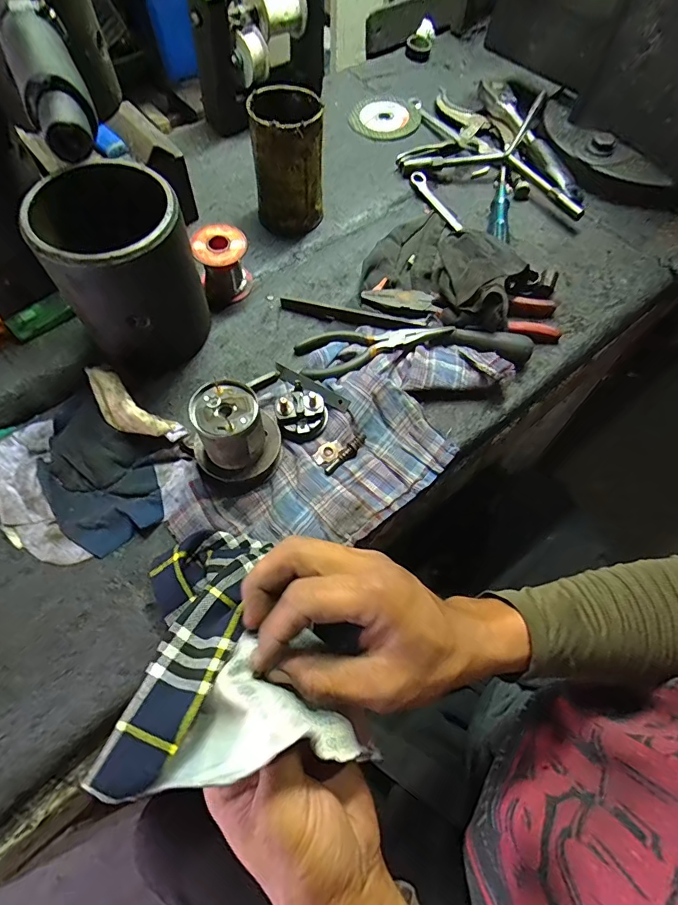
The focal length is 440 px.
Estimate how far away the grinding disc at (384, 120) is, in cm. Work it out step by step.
Edge pixels: (349, 120), (420, 120)
Real size across the view ≈ 10.2 cm
Size in the image = 420 - 349 = 71 px
Depth = focal length · real size / size in the image = 440 · 10.2 / 71 = 63.2 cm
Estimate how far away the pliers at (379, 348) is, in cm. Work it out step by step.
Edge pixels: (302, 374), (454, 328)
Real size across the view ≈ 15.3 cm
Size in the image = √((454 - 302)² + (374 - 328)²) = 159 px
Depth = focal length · real size / size in the image = 440 · 15.3 / 159 = 42.3 cm
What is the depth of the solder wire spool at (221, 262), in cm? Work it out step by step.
Edge pixels: (212, 224), (237, 303)
Real size across the view ≈ 8.3 cm
Size in the image = √((237 - 212)² + (303 - 224)²) = 83 px
Depth = focal length · real size / size in the image = 440 · 8.3 / 83 = 44.0 cm
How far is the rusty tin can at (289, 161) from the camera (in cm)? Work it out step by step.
Edge pixels: (284, 85), (284, 237)
Real size across the view ≈ 16.3 cm
Size in the image = 237 - 85 = 152 px
Depth = focal length · real size / size in the image = 440 · 16.3 / 152 = 47.2 cm
